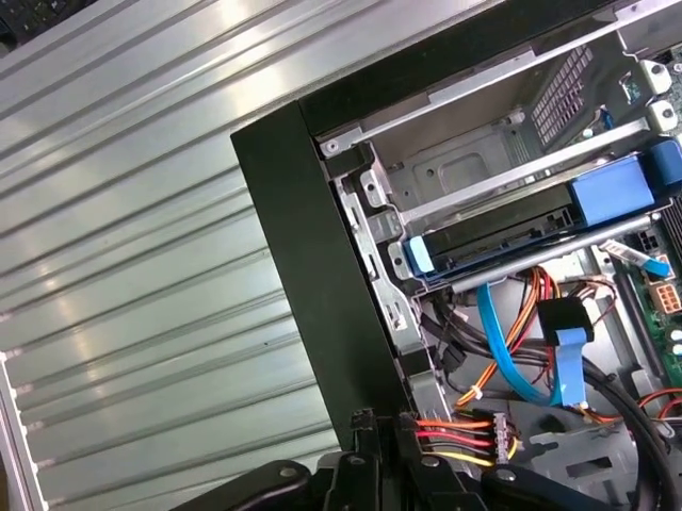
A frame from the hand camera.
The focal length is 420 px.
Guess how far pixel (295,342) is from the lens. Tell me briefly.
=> The range from the camera to pixel (295,342) is 36.6 cm.
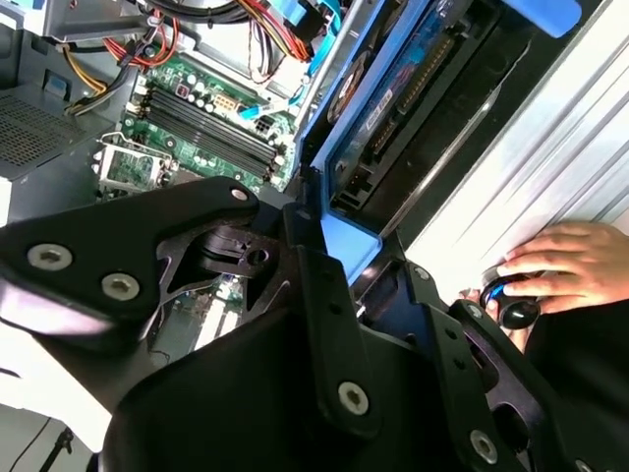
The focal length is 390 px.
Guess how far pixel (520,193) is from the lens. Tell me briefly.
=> The range from the camera to pixel (520,193) is 42.4 cm.
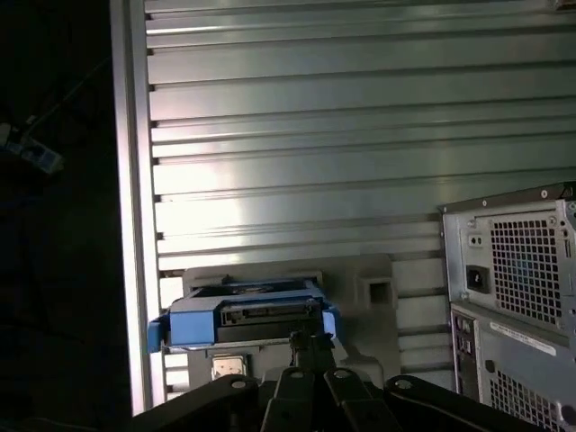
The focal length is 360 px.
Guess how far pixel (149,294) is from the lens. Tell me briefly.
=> The range from the camera to pixel (149,294) is 36.8 cm.
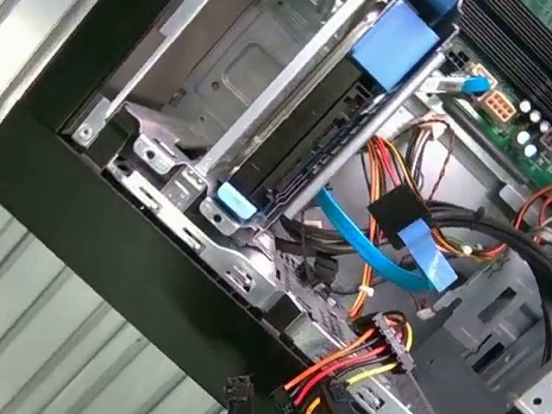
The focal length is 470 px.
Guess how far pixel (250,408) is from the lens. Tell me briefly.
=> The range from the camera to pixel (250,408) is 13.0 cm.
